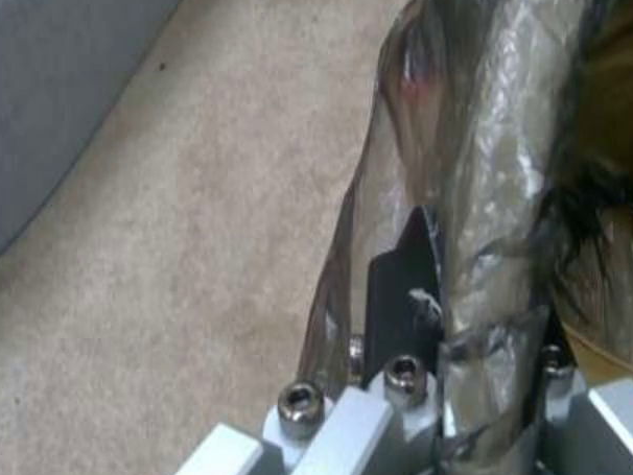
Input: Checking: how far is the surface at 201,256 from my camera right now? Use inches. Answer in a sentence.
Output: Along the camera's viewing axis, the surface at 201,256 is 23.4 inches out.
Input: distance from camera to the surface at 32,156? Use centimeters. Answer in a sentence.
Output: The surface at 32,156 lies at roughly 63.4 centimeters from the camera.
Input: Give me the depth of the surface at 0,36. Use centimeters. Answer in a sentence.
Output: The surface at 0,36 has a depth from the camera of 56.1 centimeters.
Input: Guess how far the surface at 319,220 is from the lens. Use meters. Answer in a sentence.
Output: The camera is separated from the surface at 319,220 by 0.601 meters.
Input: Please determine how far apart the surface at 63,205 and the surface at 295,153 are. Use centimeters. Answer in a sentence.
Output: Taking depth into account, the surface at 63,205 and the surface at 295,153 are 28.6 centimeters apart.
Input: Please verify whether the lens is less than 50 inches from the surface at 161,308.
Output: yes
